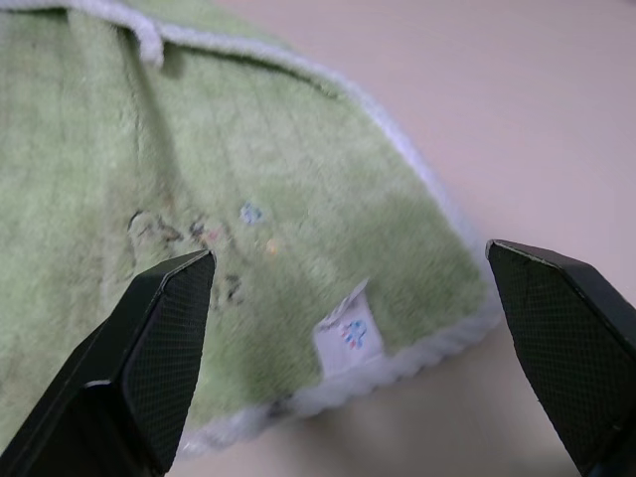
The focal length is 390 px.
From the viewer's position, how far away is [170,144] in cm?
18.8

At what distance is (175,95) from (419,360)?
0.18m

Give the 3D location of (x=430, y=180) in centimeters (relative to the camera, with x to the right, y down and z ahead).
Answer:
(5.5, -2.7, 18.3)

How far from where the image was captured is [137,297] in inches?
2.75

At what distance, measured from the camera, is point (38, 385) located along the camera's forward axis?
0.13 m

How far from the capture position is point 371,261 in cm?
15.7

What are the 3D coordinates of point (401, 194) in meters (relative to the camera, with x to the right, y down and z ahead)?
(0.040, -0.020, 0.178)

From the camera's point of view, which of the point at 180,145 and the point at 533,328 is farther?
the point at 180,145

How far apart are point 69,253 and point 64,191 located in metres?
0.03

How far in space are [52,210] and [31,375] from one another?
0.230ft

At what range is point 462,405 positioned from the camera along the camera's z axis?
0.415 ft

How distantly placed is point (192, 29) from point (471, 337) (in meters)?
0.23

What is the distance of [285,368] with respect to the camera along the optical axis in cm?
13.2

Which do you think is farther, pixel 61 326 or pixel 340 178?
pixel 340 178

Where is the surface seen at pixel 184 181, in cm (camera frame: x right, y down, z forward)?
(-5.8, -2.5, 17.6)

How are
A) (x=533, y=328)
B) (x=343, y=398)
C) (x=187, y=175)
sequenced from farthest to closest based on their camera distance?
(x=187, y=175) > (x=343, y=398) > (x=533, y=328)

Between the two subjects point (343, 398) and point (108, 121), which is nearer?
point (343, 398)

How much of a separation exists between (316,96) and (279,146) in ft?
0.14

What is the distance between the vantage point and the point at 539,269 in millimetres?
81

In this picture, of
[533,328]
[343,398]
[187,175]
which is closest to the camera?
[533,328]

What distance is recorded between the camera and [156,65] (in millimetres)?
218

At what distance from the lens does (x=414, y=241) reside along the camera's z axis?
16.4cm

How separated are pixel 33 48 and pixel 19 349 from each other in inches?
7.26
